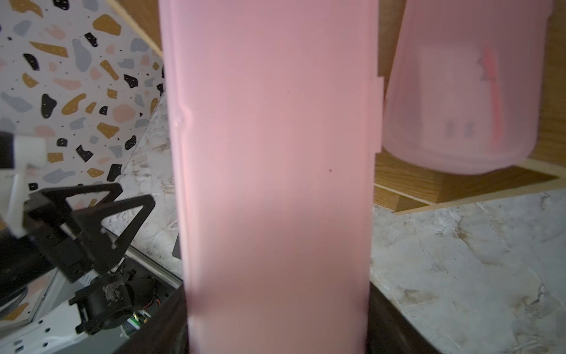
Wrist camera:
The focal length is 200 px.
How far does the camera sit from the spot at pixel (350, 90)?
6.0 cm, roughly.

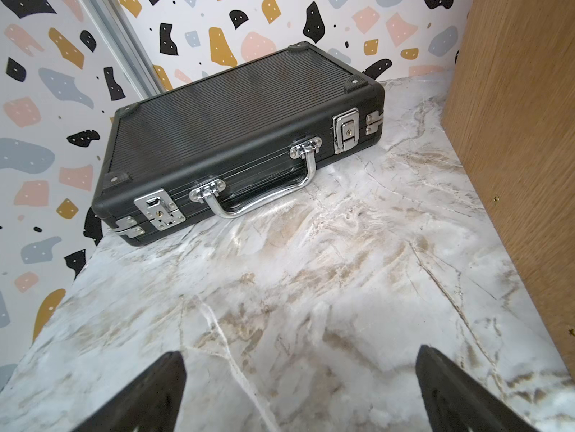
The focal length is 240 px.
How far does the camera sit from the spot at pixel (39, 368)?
20.2 cm, roughly.

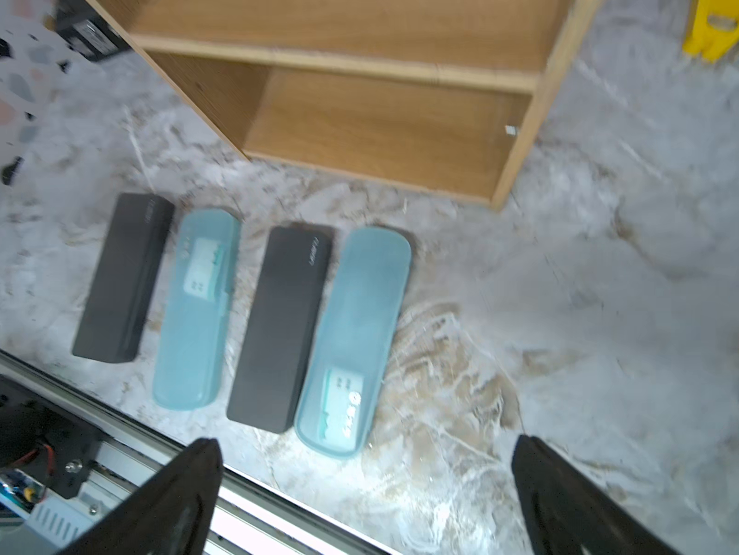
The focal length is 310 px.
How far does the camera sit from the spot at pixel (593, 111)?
33.2 cm, roughly.

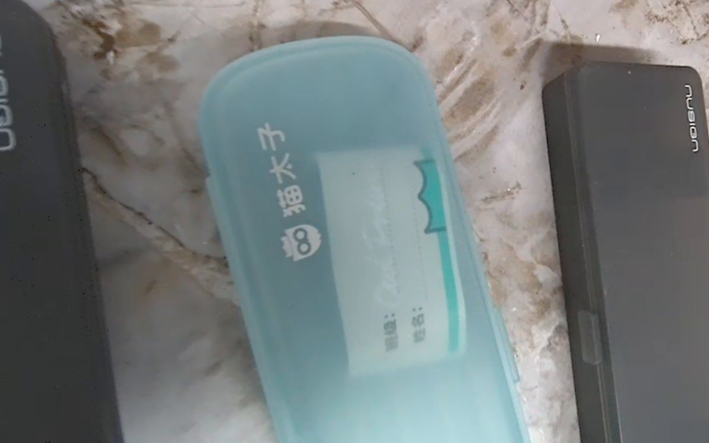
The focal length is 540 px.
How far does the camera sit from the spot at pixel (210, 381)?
17.9 cm, roughly.

